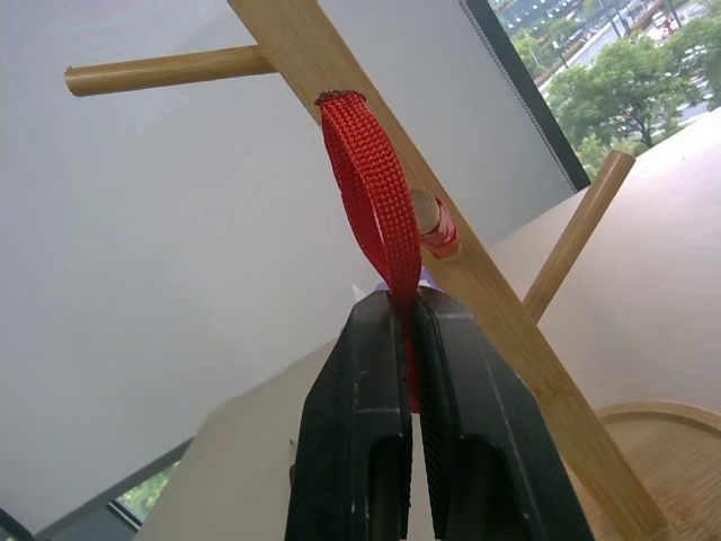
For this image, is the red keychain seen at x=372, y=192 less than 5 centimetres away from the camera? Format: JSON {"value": false}
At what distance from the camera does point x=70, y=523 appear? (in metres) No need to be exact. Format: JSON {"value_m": 0.88}
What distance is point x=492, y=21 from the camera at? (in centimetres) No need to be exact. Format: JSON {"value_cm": 65}
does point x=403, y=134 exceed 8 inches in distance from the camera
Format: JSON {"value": false}
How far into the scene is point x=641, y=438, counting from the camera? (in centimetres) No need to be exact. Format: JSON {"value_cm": 23}
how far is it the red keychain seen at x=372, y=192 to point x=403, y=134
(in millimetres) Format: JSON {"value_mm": 67}
